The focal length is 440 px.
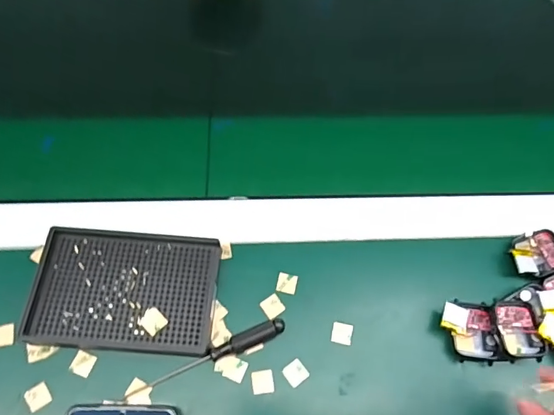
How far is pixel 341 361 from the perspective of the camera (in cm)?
34.1

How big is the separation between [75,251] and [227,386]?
0.529ft

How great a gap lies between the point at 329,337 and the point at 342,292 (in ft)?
0.126

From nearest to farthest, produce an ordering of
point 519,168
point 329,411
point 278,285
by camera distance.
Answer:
point 329,411, point 278,285, point 519,168

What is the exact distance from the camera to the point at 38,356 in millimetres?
332

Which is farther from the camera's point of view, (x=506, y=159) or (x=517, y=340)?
(x=506, y=159)

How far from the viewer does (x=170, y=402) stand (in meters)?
0.322

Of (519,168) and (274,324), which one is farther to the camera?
(519,168)

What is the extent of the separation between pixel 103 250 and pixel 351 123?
0.401m

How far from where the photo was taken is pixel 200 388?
327mm

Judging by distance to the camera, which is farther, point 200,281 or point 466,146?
point 466,146

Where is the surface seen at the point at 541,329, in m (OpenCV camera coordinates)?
(0.204, 0.094, 0.339)

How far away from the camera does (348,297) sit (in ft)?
1.189

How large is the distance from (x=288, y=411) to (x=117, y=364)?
0.133 meters

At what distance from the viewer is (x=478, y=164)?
580 millimetres

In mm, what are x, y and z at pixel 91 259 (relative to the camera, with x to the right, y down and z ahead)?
(-148, 42, 352)

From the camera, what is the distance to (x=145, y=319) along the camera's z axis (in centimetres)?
33.3

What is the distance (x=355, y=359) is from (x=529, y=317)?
0.463 ft

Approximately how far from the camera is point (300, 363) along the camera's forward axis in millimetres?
339

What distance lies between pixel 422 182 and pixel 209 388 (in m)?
0.422

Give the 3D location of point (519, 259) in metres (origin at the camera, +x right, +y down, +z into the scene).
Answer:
(0.202, 0.044, 0.368)

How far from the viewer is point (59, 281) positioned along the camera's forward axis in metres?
0.343

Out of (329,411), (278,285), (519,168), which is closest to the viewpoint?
(329,411)
